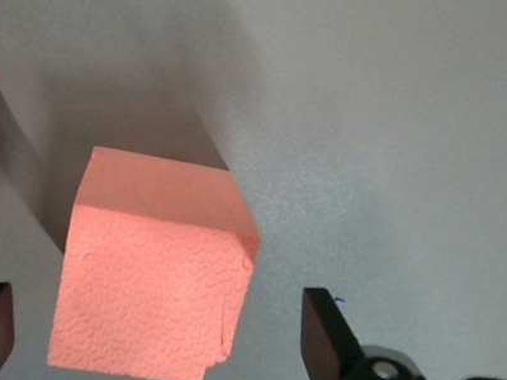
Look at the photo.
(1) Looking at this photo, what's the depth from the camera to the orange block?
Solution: Approx. 15.4 centimetres
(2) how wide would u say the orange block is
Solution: Approx. 5.8 centimetres
